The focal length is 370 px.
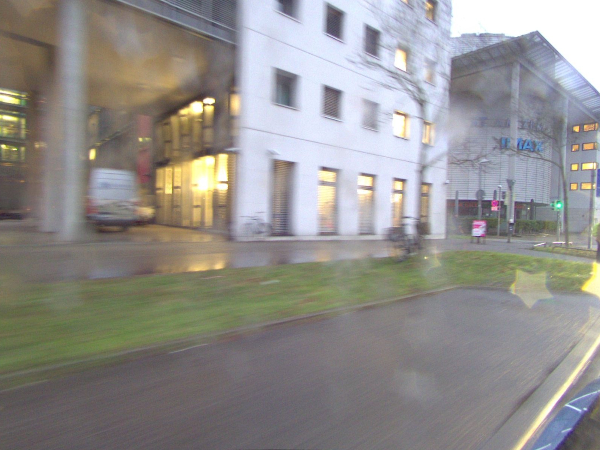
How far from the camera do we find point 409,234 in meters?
9.73

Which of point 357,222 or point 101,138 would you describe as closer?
point 357,222

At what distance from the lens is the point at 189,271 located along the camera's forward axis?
22.2ft

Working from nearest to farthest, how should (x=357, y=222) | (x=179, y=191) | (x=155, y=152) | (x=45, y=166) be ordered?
1. (x=45, y=166)
2. (x=357, y=222)
3. (x=179, y=191)
4. (x=155, y=152)

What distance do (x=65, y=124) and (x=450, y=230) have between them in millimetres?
21538

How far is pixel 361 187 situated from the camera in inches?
725

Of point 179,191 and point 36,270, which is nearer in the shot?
point 36,270

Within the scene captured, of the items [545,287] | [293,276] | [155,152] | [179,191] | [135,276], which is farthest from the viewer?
[155,152]

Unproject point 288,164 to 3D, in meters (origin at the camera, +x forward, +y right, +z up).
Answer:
(15.79, -0.48, 2.46)

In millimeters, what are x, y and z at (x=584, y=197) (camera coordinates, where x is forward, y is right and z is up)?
(59395, 43230, 4117)

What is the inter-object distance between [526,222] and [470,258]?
3162 centimetres

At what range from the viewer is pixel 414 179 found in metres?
21.1

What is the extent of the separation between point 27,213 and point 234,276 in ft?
51.0

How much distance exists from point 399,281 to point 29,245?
881cm

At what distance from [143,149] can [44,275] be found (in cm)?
2254

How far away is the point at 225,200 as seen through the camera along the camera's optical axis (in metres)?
17.4

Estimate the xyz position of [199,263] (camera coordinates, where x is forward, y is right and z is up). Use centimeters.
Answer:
(777, -214, -77)

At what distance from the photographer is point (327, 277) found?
7.18m

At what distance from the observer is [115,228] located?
58.6 ft

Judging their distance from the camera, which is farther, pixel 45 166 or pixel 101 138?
pixel 101 138

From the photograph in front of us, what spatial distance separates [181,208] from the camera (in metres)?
21.4

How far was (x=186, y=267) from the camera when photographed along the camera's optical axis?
7200 millimetres

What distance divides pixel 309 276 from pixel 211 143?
527 inches
